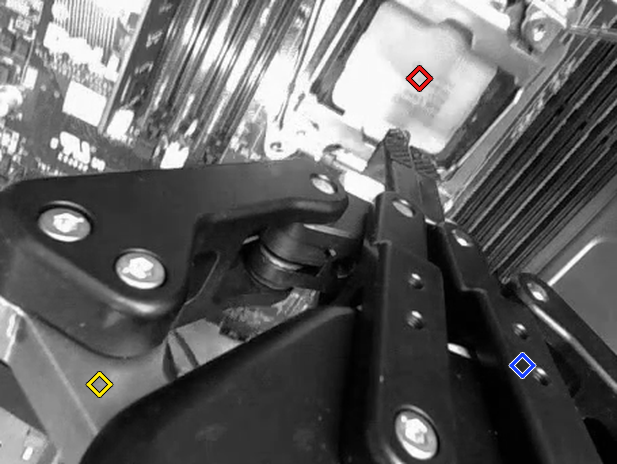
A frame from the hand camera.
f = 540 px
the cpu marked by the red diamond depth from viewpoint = 7 in
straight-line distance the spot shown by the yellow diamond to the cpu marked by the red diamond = 5 in
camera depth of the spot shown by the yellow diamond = 3 in
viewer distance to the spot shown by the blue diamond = 3 in
